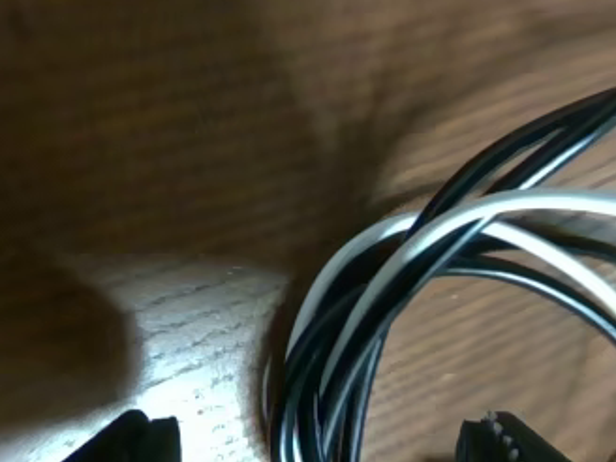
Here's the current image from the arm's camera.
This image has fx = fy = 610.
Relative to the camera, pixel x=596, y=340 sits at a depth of 15.5 centimeters.
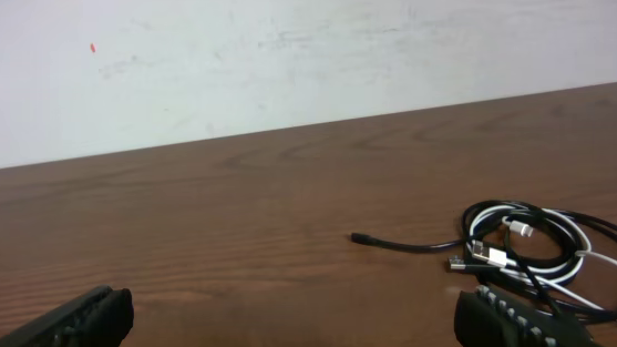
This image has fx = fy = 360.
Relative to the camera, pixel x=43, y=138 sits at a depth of 56.3 centimeters.
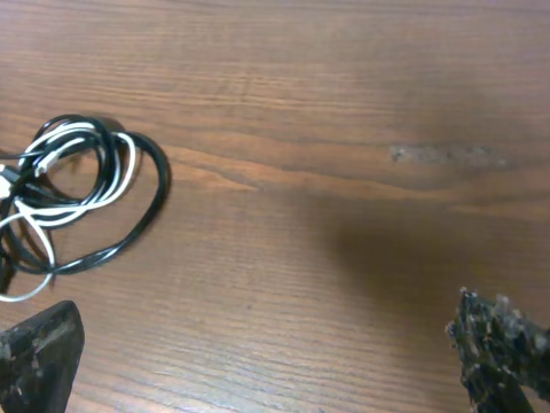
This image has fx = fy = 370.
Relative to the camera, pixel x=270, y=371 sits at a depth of 24.1 centimeters.
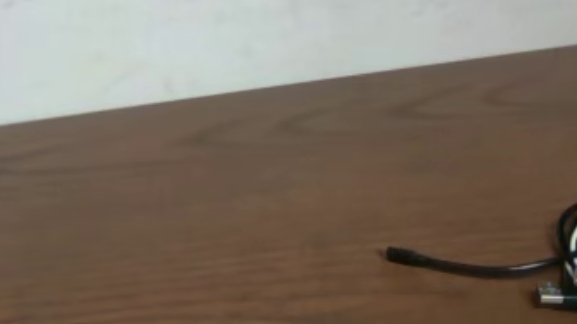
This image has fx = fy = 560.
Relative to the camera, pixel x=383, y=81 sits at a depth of 60.1 centimeters.
